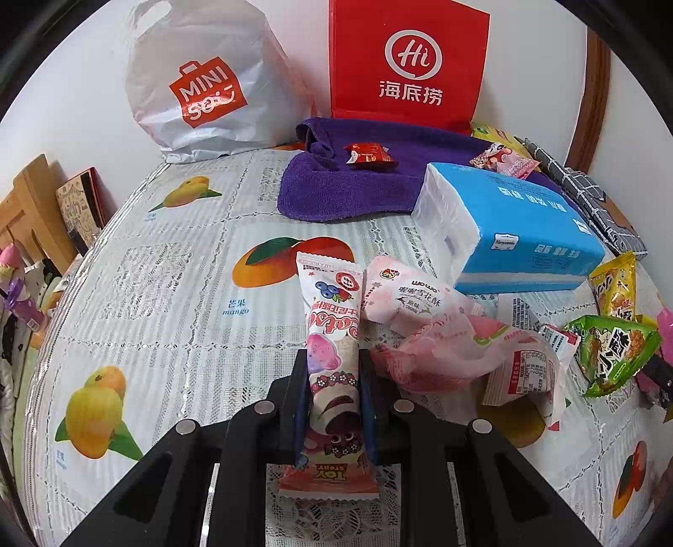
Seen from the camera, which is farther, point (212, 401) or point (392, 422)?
point (212, 401)

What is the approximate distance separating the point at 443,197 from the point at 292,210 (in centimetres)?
11.7

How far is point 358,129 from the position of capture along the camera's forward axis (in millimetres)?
318

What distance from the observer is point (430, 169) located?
16.3cm

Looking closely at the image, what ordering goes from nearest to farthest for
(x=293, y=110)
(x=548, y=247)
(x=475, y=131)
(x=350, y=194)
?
(x=548, y=247) → (x=350, y=194) → (x=293, y=110) → (x=475, y=131)

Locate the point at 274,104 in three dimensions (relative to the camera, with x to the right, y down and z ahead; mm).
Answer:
(-76, -247, 269)

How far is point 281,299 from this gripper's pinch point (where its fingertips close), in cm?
4.9

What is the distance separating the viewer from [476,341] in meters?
0.095

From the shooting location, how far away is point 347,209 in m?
0.193

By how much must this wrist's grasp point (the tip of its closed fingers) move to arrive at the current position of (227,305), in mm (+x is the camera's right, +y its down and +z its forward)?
(-64, -27, 19)

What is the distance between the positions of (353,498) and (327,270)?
0.108 metres

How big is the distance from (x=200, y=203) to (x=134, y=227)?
80 mm

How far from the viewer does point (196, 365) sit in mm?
123

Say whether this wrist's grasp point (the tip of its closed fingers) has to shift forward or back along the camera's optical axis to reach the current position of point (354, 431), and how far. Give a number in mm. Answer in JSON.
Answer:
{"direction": "back", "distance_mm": 45}

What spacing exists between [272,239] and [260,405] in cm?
13.8

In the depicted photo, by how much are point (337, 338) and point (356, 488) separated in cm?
6.3

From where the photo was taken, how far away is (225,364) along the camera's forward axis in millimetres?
125

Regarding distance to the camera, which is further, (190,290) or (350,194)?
(350,194)

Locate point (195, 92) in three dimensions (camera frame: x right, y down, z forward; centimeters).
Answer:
(-17.9, -26.3, 22.7)

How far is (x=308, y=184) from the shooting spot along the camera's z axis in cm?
18.7

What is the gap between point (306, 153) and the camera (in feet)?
0.686

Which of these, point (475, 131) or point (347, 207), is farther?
point (475, 131)

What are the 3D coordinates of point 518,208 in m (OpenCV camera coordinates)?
(0.119, -0.054, 0.127)

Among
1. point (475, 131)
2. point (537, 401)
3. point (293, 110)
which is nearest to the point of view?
point (537, 401)

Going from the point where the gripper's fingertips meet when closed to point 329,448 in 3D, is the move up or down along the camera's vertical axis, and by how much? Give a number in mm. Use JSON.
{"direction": "down", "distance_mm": 23}

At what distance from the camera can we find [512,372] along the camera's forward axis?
100mm

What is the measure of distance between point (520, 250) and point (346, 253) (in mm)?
117
